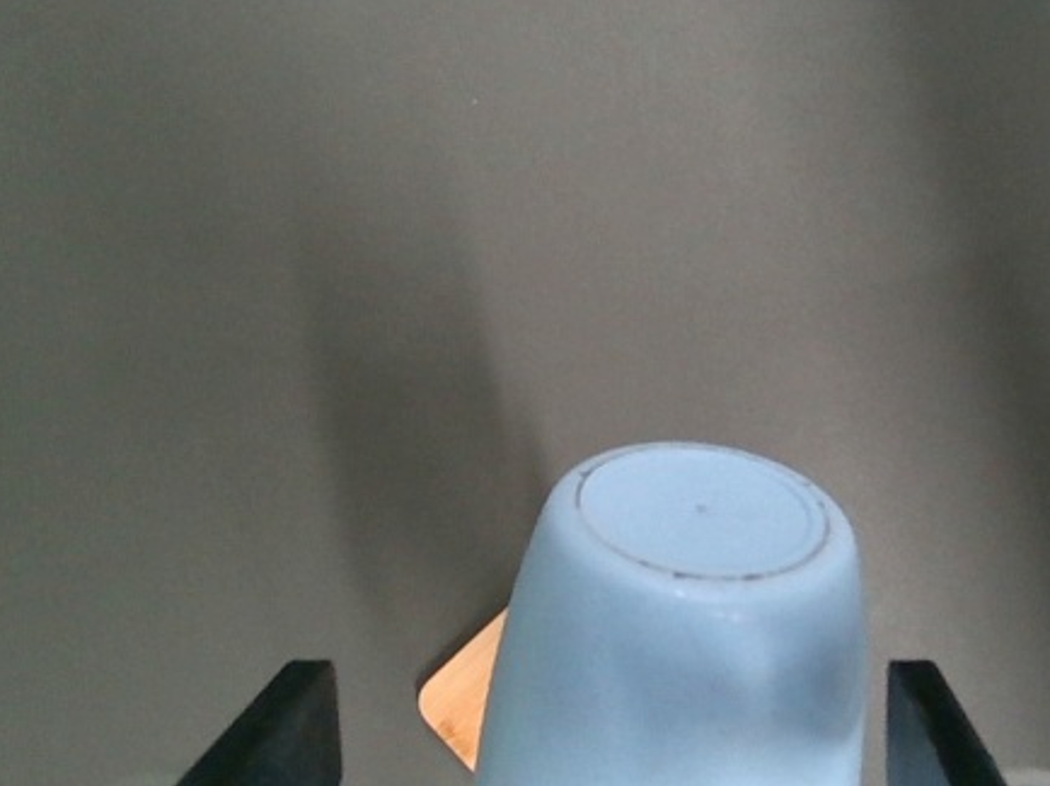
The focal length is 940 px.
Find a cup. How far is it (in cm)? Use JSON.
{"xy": [673, 734], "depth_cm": 14.1}
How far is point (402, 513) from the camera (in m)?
0.47
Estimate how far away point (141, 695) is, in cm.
46.0
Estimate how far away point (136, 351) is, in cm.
47.4
